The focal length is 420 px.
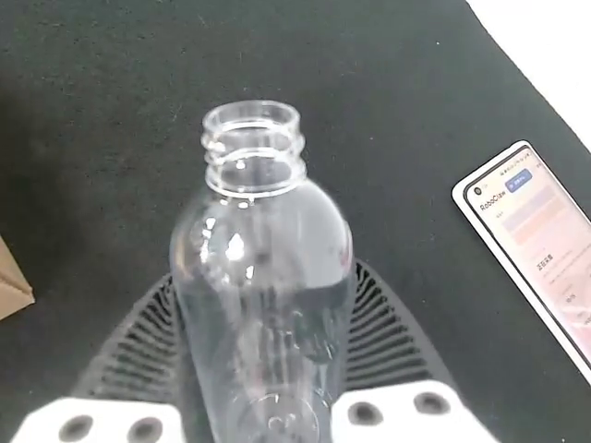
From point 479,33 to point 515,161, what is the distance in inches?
4.23

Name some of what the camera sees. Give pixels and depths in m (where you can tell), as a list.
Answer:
- phone (528, 226): 0.262 m
- open-necked bottle (263, 212)

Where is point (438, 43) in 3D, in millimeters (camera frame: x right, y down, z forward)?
(106, -123, 302)

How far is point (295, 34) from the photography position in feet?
0.863

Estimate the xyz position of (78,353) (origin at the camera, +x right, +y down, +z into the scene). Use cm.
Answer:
(-9.1, 5.9, 18.1)

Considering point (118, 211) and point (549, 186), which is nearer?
point (118, 211)

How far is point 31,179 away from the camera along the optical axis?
199mm

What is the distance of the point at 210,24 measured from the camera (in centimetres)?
25.1

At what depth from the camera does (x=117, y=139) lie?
215 mm

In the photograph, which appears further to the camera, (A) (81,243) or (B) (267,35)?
(B) (267,35)

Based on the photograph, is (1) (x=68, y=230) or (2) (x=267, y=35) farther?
(2) (x=267, y=35)

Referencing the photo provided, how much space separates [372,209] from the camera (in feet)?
0.791

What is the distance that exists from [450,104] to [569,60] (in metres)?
0.116

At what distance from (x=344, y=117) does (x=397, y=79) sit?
2.09 inches

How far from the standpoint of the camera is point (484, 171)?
0.888ft

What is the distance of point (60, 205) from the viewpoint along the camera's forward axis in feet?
0.649

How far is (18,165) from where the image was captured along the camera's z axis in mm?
199

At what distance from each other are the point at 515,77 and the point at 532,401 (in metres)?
0.221
